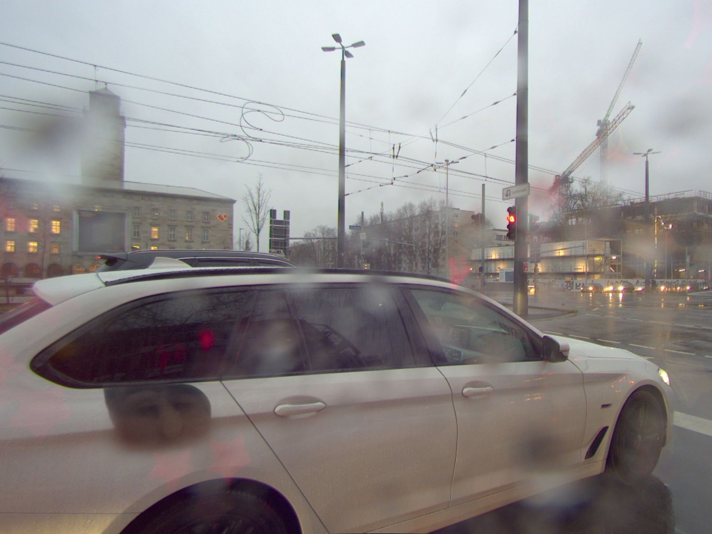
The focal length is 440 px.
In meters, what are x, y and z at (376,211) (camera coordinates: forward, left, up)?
(23.40, -1.11, 2.87)

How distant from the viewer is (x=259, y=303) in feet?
6.93

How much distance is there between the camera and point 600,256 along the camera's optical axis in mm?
73984

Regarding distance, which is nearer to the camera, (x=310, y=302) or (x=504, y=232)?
(x=310, y=302)

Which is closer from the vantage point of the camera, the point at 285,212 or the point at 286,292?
the point at 286,292

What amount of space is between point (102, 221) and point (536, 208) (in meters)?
47.9

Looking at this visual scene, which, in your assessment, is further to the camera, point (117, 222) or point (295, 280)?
point (117, 222)

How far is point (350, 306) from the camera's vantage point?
2320mm

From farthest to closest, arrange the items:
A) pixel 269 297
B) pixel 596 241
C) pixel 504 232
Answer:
1. pixel 596 241
2. pixel 504 232
3. pixel 269 297

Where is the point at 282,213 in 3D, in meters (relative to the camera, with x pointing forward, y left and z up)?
(43.16, 7.09, 4.93)

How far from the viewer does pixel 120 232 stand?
49.5 meters

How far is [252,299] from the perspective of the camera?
6.93 feet

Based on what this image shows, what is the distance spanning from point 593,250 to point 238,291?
260ft

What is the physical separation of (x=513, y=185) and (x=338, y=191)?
12781 millimetres

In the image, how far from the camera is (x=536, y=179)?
14.0 m

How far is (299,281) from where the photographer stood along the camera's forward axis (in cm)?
214

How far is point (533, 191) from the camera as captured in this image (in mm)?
14008

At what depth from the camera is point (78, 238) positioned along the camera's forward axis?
4790 cm

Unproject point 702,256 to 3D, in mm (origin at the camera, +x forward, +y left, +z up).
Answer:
(51292, -42840, 1300)

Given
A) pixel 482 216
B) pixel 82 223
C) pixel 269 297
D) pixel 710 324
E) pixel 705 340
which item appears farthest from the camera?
pixel 82 223

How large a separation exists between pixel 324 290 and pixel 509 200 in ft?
44.5

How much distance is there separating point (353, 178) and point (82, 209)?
124 feet

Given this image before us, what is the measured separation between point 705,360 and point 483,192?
29.5 ft
